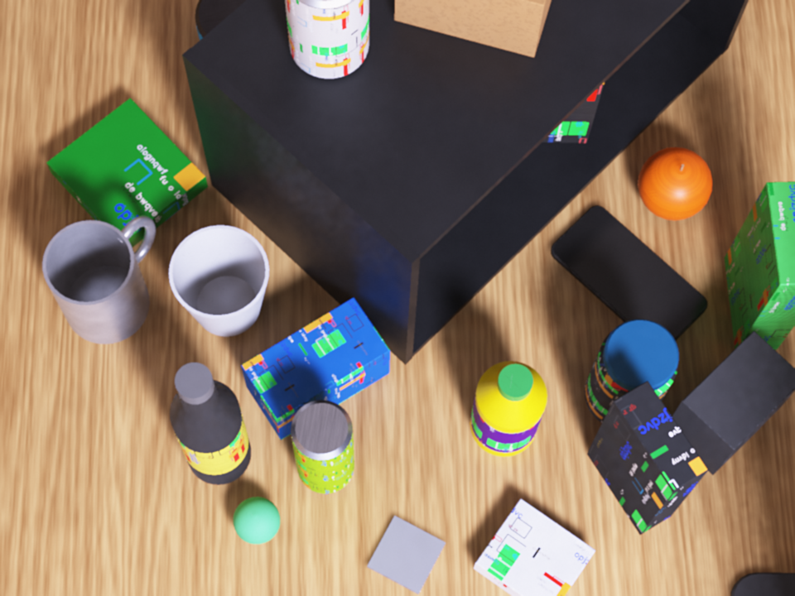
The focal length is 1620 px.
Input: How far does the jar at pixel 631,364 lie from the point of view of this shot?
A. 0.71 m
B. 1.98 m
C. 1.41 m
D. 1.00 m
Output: C.
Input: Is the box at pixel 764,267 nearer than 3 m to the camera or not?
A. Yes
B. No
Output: A.
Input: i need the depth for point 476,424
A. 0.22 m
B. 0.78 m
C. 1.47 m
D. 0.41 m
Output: C.
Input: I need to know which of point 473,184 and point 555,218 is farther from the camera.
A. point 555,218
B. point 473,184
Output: A.
